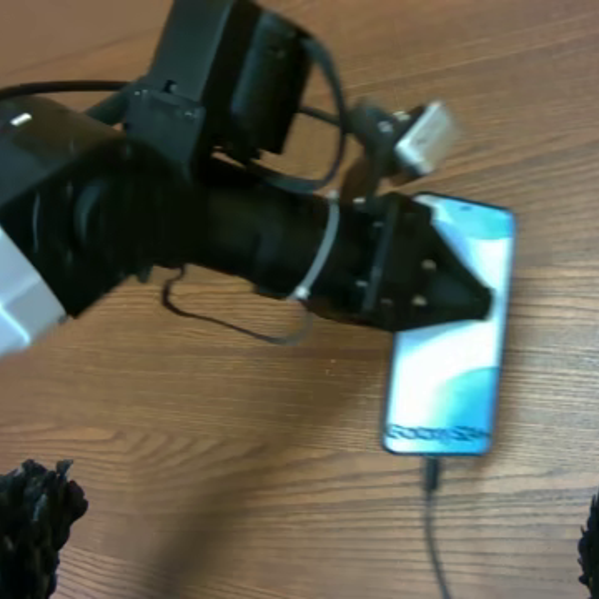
Is the phone inside 11 cm of the manipulator's finger tips? (yes/no)
Answer: no
